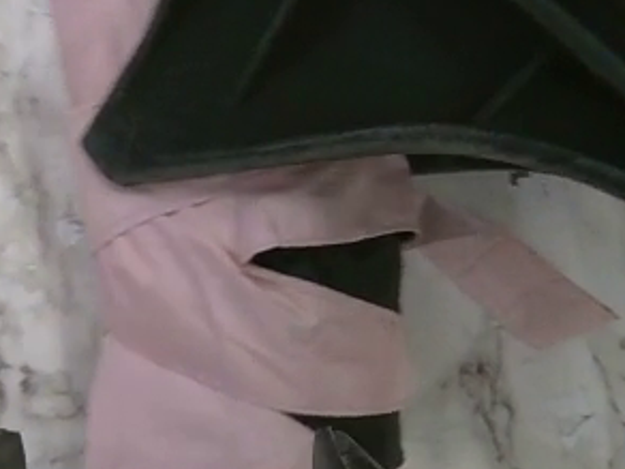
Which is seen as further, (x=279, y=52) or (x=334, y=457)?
(x=279, y=52)

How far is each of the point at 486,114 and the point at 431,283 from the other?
0.344 feet

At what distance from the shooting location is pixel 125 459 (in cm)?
18.5

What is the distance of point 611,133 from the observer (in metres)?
0.139

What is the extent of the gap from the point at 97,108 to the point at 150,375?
0.056 metres

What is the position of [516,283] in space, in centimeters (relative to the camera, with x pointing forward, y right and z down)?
(25.1, 5.3, 1.4)

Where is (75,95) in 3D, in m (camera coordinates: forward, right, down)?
(0.196, -0.050, -0.029)

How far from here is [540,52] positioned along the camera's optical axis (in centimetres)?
14.4

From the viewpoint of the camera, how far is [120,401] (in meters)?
0.187

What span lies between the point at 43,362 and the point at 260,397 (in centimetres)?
6.7

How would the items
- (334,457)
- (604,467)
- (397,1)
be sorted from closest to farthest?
(334,457) < (397,1) < (604,467)

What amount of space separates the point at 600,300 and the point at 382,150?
0.404ft

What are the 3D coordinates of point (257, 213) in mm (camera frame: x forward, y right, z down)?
(179, -11, -4)

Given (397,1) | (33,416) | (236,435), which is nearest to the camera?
(397,1)

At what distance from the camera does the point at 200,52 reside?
0.175m

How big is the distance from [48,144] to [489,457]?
0.452 feet

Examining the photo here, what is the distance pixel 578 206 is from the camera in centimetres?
26.3

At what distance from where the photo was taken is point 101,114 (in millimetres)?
186

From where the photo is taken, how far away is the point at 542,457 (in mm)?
243

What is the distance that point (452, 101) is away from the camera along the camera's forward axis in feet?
0.500

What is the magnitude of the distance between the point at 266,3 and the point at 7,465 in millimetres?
91

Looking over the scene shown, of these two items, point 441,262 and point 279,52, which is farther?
point 441,262
